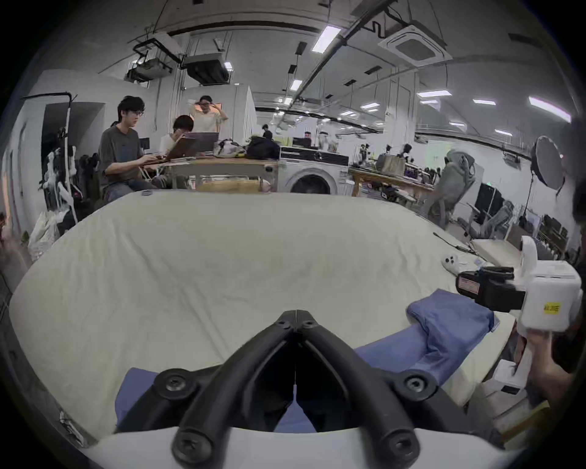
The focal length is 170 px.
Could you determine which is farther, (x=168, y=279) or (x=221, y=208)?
(x=221, y=208)

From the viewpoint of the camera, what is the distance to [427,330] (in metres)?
0.228

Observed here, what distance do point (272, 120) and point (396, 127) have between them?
5198mm

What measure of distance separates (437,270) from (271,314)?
1.699ft

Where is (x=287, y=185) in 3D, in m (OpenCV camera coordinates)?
(-0.042, -0.393, 1.350)

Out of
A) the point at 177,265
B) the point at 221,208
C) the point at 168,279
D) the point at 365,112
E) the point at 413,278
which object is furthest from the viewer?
the point at 365,112

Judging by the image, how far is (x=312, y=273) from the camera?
375mm

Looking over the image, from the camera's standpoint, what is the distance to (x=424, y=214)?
3.793 feet

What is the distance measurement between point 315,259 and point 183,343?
337 mm

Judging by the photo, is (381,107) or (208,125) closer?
(208,125)

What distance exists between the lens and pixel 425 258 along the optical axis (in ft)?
1.581

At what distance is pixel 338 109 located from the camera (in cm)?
678.4

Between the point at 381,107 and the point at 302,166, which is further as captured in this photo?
the point at 381,107

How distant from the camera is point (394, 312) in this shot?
0.284m

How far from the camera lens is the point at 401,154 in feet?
11.309

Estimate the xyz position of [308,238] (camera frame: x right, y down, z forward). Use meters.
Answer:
(0.045, 0.011, 0.524)

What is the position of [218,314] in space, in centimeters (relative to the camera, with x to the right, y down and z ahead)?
(-12.1, 12.9, 24.9)

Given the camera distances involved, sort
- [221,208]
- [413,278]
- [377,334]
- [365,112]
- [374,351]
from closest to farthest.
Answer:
[374,351], [377,334], [413,278], [221,208], [365,112]

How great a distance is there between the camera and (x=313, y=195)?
1059mm

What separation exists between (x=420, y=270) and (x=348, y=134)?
8416 mm

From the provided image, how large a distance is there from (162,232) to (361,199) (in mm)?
1155

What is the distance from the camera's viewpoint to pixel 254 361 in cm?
6.4

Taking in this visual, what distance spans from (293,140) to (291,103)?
1.902 meters
